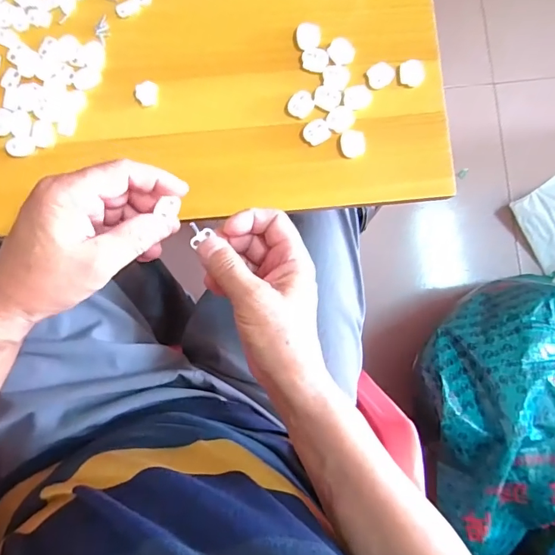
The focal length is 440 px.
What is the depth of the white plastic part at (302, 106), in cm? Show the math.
Edge pixels: (300, 90), (300, 119)
Actual span ≈ 2.5 cm
Span in pixels = 119 - 90 = 29 px
Distance from the camera = focal length × actual span / span in pixels = 440 × 2.5 / 29 = 37.9 cm
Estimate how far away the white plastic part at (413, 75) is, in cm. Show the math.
Edge pixels: (412, 59), (411, 88)
Actual span ≈ 2.5 cm
Span in pixels = √((412 - 411)² + (88 - 59)²) = 29 px
Distance from the camera = focal length × actual span / span in pixels = 440 × 2.5 / 29 = 37.9 cm
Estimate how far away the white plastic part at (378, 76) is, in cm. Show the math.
Edge pixels: (365, 74), (395, 74)
Actual span ≈ 2.6 cm
Span in pixels = 395 - 365 = 30 px
Distance from the camera = focal length × actual span / span in pixels = 440 × 2.6 / 30 = 38.1 cm
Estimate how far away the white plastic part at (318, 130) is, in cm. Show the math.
Edge pixels: (303, 140), (328, 125)
Actual span ≈ 2.4 cm
Span in pixels = √((328 - 303)² + (140 - 125)²) = 29 px
Distance from the camera = focal length × actual span / span in pixels = 440 × 2.4 / 29 = 36.4 cm
